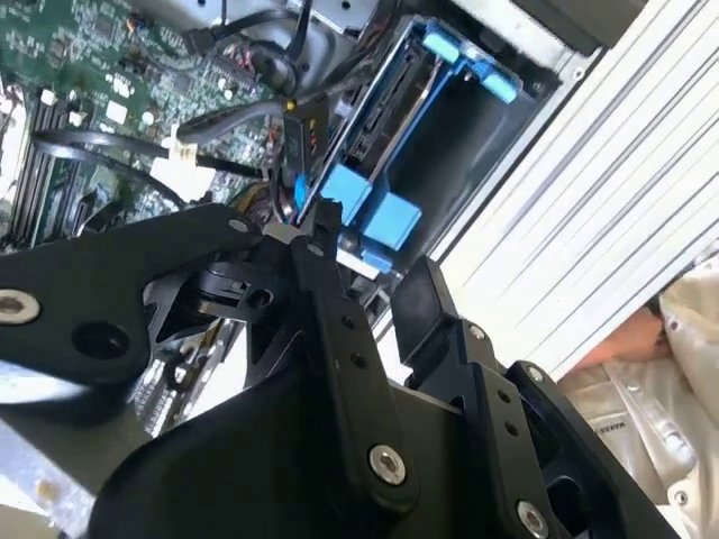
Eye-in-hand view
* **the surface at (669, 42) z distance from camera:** 33.2 centimetres
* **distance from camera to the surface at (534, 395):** 10.6 centimetres
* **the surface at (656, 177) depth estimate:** 38.6 centimetres
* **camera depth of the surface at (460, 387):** 9.8 centimetres
